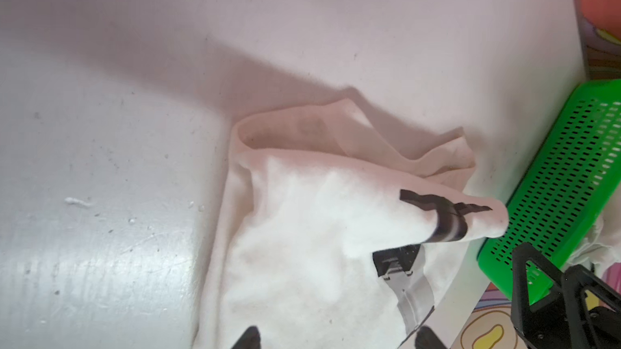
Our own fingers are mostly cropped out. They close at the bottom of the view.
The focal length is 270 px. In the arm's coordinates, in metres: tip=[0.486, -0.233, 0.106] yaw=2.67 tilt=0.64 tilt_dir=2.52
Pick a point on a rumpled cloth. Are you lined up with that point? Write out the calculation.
Rumpled cloth: pixel (305, 245)
Going straight down, the gripper lands at: (259, 239)
Error right in the picture ≈ 0.024 m
Error up in the picture ≈ -0.016 m
Picture right, in the arm's axes = (cos(yaw), sin(yaw)) = (cos(2.67), sin(2.67)) = (-0.891, 0.454)
Picture up, in the arm's axes = (-sin(yaw), cos(yaw)) = (-0.454, -0.891)
Move = error right · picture right + error up · picture up = 0.024 · (-0.891, 0.454) + (-0.016) · (-0.454, -0.891) = (-0.014, 0.025) m
Target = tip + move = (0.486, -0.233) + (-0.014, 0.025) = (0.472, -0.208) m
Distance to move = √((-0.014)² + 0.025²) = 0.029 m
Lined up (within 0.02 m)? 0.029 ≥ 0.02, so no
